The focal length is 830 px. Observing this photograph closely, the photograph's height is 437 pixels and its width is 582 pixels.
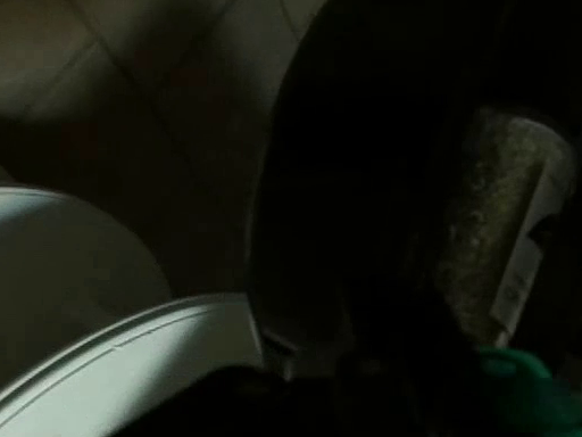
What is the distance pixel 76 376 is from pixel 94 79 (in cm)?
73.9

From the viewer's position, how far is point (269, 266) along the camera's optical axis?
0.200m

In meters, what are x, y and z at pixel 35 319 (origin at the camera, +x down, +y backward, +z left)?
(0.093, -0.753, 0.237)

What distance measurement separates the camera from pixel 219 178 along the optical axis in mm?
1388

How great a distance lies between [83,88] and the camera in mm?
1129

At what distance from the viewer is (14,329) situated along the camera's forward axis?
739 mm

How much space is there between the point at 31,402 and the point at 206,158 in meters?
0.917

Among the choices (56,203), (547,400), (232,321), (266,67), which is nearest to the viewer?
(547,400)

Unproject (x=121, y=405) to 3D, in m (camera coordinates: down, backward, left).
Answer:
(0.115, -0.503, 0.105)

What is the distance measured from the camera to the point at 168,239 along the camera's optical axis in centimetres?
134.1

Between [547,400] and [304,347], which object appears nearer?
[547,400]

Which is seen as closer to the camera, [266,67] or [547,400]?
[547,400]

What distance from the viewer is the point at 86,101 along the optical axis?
1.140m

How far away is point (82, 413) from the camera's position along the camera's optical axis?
1.583ft

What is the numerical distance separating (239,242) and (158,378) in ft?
3.141

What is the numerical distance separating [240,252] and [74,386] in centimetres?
101.2

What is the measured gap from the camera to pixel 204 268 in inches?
56.07

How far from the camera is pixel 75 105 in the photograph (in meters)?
1.128

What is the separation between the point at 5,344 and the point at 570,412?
2.271ft

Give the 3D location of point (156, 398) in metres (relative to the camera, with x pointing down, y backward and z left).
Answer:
(0.115, -0.525, 0.087)

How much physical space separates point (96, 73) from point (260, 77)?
335 millimetres

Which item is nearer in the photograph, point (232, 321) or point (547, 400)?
point (547, 400)

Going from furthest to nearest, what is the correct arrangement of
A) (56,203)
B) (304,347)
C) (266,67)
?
(266,67) > (56,203) > (304,347)
